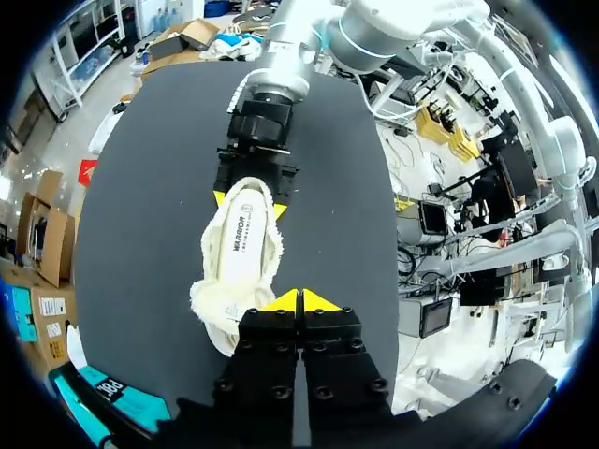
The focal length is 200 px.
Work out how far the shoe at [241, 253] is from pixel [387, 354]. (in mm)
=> Approximately 342 millimeters.
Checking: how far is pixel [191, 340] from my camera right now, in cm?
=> Pixel [191, 340] sits about 23.6 centimeters away.
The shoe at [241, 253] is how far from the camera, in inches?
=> Roughly 10.8 inches.
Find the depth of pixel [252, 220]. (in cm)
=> Estimated at 28.8 centimeters.
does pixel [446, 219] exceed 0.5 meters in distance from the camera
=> yes
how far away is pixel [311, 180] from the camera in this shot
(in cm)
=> Depth: 36.1 centimeters.
